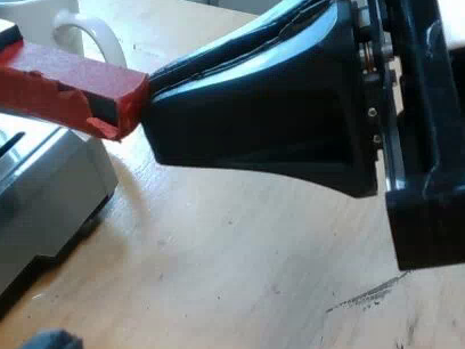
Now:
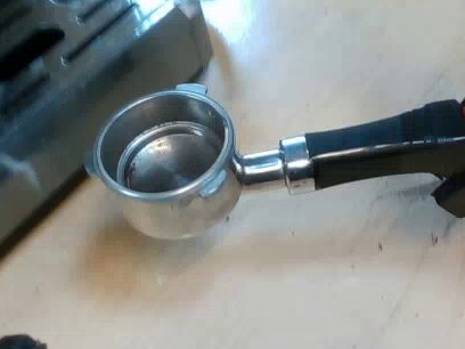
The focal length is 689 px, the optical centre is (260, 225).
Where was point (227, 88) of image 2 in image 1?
[138, 214]
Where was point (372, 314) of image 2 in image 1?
out of view
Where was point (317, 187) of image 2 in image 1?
moved
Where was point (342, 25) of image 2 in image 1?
hidden
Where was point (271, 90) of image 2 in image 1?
[188, 209]
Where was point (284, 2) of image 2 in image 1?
hidden
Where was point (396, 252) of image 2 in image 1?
out of view
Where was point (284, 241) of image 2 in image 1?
out of view
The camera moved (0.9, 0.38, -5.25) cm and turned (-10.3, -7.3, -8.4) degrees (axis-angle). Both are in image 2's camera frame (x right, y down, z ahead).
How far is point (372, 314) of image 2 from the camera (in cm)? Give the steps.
Match in image 1: out of view, so can't triangulate
Estimated depth ≈ 35.2 cm
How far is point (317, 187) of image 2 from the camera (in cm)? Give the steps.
Match in image 1: it moved, so can't triangulate
Estimated depth ≈ 31.0 cm
